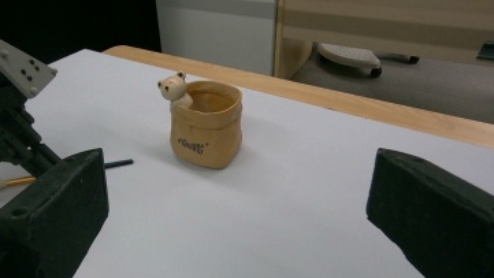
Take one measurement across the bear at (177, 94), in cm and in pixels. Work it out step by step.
Actual size ≈ 3.1 cm
Endpoints: (170, 77), (183, 106)
Size in pixels = √((183 − 170)² + (106 − 77)²) = 32 px
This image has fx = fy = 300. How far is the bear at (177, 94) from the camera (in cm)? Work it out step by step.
Distance = focal length × actual size / size in pixels = 300 × 3.1 / 32 = 29.1 cm
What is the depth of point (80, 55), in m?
0.654
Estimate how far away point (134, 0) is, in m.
1.525
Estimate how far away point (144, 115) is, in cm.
44.1
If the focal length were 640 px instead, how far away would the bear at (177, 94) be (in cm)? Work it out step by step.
Distance = focal length × actual size / size in pixels = 640 × 3.1 / 32 = 62.0 cm
